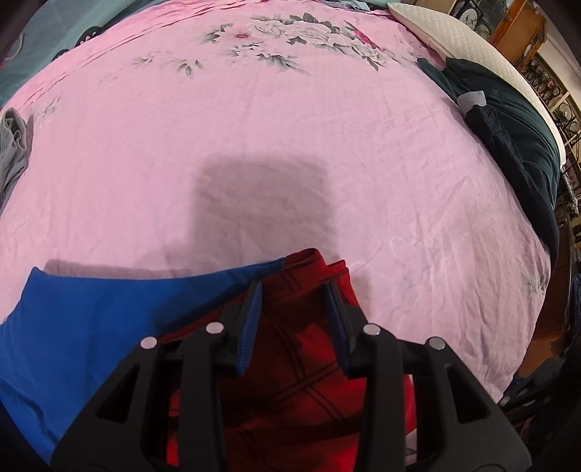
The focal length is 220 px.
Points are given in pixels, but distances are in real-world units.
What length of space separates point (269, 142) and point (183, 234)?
0.312ft

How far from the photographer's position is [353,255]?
5.83 inches

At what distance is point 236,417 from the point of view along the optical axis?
0.301 feet

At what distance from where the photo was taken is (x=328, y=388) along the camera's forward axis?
10.0 cm

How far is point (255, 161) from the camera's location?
0.159 metres

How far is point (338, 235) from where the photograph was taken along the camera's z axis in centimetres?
15.1

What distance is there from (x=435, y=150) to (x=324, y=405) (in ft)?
0.878

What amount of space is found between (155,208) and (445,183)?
0.267 meters

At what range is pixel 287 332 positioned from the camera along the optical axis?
10.7 cm

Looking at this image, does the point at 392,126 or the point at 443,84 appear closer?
the point at 392,126

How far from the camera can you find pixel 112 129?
0.483 feet

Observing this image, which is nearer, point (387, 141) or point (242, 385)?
point (242, 385)

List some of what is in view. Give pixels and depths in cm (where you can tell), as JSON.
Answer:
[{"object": "red pants", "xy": [301, 367], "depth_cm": 10.2}, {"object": "blue garment", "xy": [84, 327]}]

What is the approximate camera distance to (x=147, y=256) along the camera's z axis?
0.124 meters

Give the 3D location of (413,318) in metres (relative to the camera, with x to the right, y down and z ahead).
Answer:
(0.091, 0.064, 0.139)

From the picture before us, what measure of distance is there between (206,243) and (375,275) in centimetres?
11.5

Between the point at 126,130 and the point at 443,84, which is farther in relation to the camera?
the point at 443,84

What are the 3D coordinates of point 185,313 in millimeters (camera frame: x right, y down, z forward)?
(-56, 44, 106)
